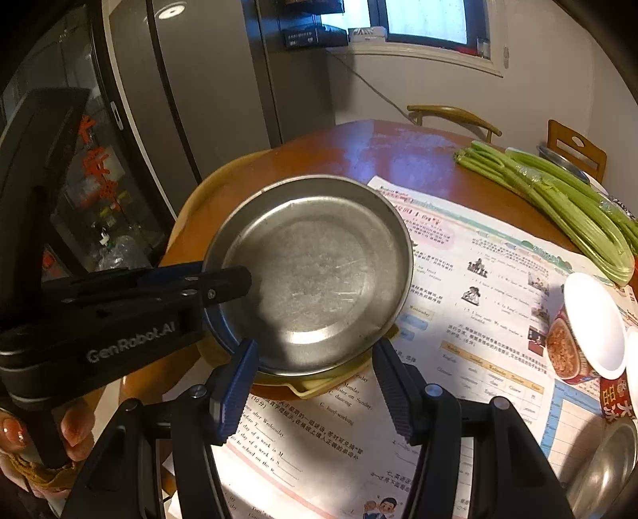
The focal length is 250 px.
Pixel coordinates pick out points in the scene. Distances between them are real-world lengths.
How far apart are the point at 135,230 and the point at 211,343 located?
167.5cm

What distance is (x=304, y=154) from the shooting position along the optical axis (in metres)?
0.43

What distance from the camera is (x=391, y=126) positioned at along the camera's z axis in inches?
20.94

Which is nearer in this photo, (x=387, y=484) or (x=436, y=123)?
(x=387, y=484)

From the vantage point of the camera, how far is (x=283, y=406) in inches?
6.10

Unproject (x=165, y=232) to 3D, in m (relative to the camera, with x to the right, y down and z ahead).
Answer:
(-1.133, -0.348, 1.560)

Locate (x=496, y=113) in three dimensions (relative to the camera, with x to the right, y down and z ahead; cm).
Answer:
(91.6, -84.0, 77.1)

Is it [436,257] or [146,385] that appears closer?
[146,385]

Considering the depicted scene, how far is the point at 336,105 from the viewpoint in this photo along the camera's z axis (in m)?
1.13

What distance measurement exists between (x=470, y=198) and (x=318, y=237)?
0.898 ft

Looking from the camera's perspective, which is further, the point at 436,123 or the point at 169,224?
the point at 169,224

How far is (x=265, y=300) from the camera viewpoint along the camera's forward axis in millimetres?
158

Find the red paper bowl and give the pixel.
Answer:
(616, 399)

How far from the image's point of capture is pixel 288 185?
17.4 cm

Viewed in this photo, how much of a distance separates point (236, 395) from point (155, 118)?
1.35m

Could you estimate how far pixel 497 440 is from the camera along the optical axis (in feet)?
0.15

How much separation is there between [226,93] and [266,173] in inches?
23.19

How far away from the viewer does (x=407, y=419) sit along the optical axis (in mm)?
66

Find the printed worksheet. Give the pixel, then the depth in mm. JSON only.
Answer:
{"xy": [471, 304], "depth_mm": 188}
